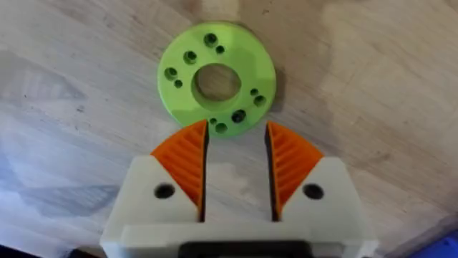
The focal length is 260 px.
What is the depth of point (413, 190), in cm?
26.7
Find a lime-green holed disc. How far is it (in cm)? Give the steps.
Position in the image: (217, 42)
Edge pixels: (160, 60), (274, 95)
Apparent size = sqrt((274 - 160)^2 + (95 - 60)^2) = 119 px
Actual size ≈ 8.7 cm
Depth = focal length * actual size / apparent size = 260 * 8.7 / 119 = 19.0 cm
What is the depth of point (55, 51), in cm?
20.5
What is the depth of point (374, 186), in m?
0.266
